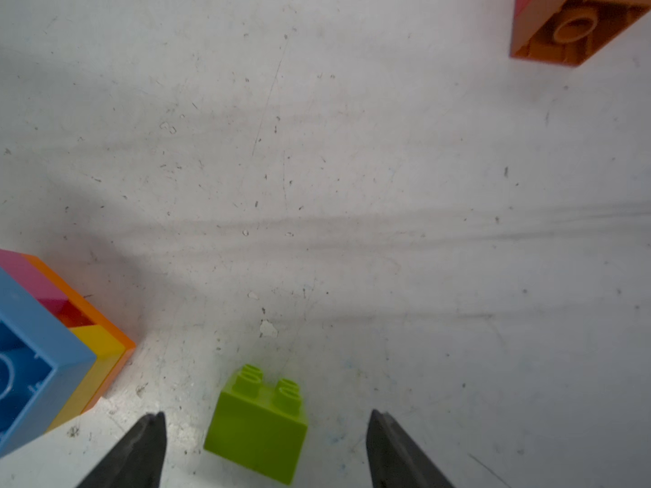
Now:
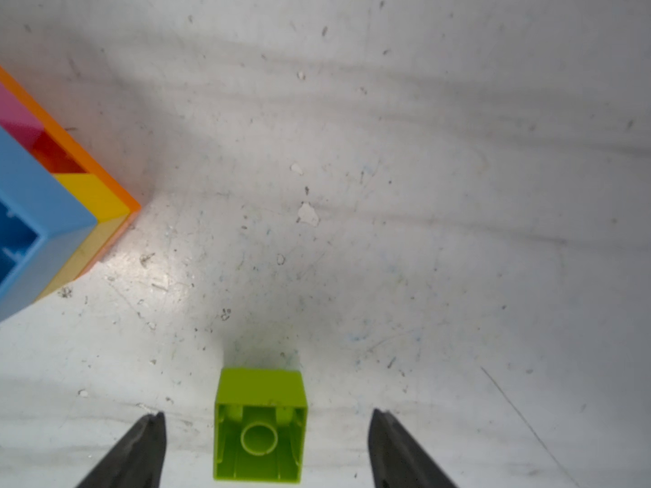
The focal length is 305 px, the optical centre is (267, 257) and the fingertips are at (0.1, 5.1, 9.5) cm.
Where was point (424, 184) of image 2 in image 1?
[354, 290]
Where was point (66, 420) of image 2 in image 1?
out of view
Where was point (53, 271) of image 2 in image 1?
[62, 401]
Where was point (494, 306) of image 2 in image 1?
[454, 385]
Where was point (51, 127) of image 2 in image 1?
[73, 297]
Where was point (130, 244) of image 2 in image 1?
[128, 378]
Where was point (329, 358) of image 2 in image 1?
[314, 465]
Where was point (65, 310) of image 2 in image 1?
[71, 450]
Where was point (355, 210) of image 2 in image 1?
[305, 319]
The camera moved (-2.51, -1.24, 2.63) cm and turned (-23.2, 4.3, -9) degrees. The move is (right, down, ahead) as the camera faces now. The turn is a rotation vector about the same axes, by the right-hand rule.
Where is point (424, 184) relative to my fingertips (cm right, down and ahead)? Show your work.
In image 1: (354, 290)
Lens distortion: small
With the camera's turn undone = (354, 290) rotated by (23.2, -4.3, 9) degrees = (335, 177)
Shift in x = 335 - 424 = -89 px
Pixels from centre = 335 - 267 = 68 px
Depth = (focal length * move right - pixels from centre * move ahead) / shift = (305 * (-2.51) - 68 * 2.63) / (-89) = (-765.55 - 178.84) / (-89) = -944.39 / (-89) = 10.6 cm
Right of the camera = (x - centre x) * depth / focal length = (424 - 267) * 10.6 / 305 = 5.5 cm
Down from the camera = (y - centre y) * depth / focal length = (184 - 257) * 10.6 / 305 = -2.5 cm
From the fingertips = (right, down, depth) - fingertips = (5.5, -2.5, 10.6) - (0.1, 5.1, 9.5) = (5.4, -7.6, 1.1) cm
If I closed now, would that point be between the fingertips? no
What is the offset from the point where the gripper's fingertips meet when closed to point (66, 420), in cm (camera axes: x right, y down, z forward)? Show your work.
In image 1: out of view, so can't triangulate
Depth by eye: about 13.0 cm
Right of the camera: about -8.5 cm
Down from the camera: about 6.5 cm
From the fingertips = (right, down, depth) - fingertips = (-8.5, 6.5, 13.0) - (0.1, 5.1, 9.5) = (-8.6, 1.4, 3.5) cm
If I closed now, would that point be between the fingertips? no
